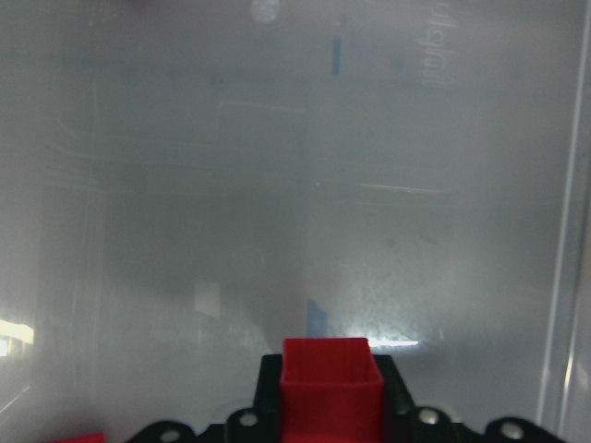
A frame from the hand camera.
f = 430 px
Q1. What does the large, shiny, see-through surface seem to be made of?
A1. Clear plastic

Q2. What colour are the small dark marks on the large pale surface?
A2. Blue

Q3. Which sits further from the lens, the spot at pixel x=261, y=16 or the red block at x=331, y=384?
A3. the spot at pixel x=261, y=16

Q4. Find the real distance, not the image one, between the spot at pixel x=357, y=426 and the spot at pixel x=277, y=232.
A4. 9.6 cm

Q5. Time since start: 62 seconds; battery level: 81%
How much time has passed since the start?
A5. 62 seconds

Q6. How far away from the viewer does the spot at pixel x=357, y=426 sit?
A6. 13.0 cm

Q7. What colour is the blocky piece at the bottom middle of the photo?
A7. It is red.

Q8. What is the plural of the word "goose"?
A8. Geese

